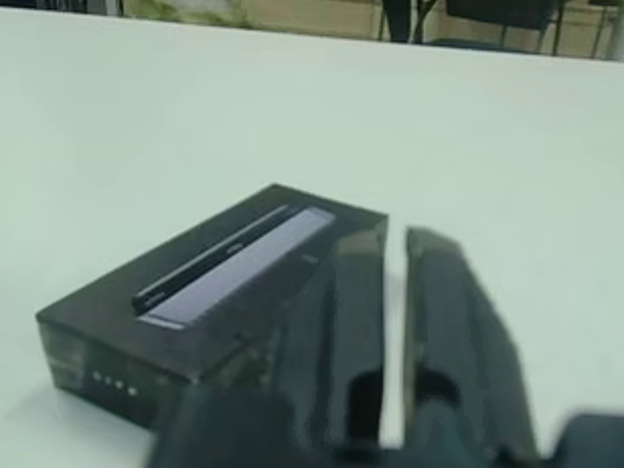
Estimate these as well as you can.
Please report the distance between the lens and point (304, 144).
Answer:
~380 mm
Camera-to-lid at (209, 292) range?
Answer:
~186 mm
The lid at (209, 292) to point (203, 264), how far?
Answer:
~17 mm
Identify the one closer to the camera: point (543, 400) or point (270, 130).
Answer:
Point (543, 400)
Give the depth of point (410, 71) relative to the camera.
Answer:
~561 mm
